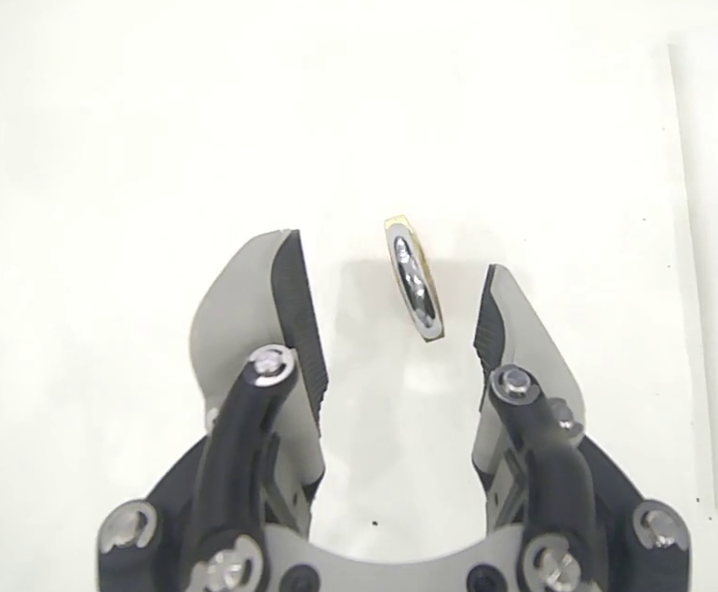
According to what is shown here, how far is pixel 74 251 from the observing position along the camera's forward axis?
202 millimetres

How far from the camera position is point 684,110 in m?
0.160

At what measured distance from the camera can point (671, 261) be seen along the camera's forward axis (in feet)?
0.541

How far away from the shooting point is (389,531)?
191mm

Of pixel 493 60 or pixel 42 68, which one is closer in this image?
pixel 493 60

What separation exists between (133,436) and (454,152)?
185 mm

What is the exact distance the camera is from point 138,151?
0.638 feet

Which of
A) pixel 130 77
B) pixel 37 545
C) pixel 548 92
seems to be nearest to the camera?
pixel 548 92

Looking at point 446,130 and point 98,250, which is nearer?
point 446,130

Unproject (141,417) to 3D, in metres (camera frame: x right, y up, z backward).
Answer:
(-0.095, -0.053, -0.204)

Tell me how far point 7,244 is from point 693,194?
29.5cm

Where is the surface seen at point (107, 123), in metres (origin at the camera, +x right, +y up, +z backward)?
(-0.108, 0.074, -0.196)

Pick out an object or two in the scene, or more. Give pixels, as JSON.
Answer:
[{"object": "lock", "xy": [413, 290]}]

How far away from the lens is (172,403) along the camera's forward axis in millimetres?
201

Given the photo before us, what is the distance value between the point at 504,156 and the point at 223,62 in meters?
0.123

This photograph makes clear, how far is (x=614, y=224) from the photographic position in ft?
0.549

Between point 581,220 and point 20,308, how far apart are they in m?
0.247

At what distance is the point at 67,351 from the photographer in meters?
0.207
